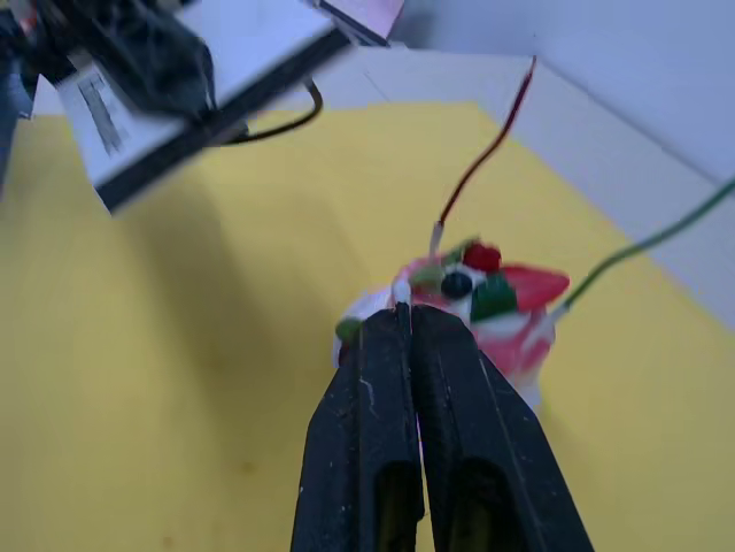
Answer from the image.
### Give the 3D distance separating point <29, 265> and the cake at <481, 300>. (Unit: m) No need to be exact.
Looks like 0.24 metres.

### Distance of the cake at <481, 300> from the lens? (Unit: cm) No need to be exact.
I'd estimate 19 centimetres.

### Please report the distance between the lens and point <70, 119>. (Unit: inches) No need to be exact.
The depth is 5 inches.

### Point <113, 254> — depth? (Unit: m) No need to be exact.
Roughly 0.26 metres.

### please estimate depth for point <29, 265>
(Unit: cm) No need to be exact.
Close to 24 centimetres.

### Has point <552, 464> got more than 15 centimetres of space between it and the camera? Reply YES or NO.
NO

